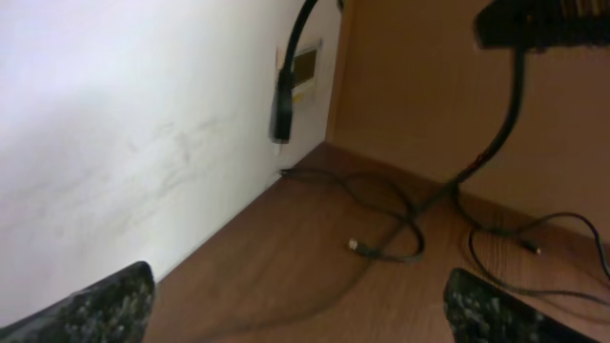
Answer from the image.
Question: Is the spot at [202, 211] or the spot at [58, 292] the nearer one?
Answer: The spot at [58, 292]

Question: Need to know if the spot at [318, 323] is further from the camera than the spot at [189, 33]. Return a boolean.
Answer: True

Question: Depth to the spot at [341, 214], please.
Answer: Roughly 56.2 cm

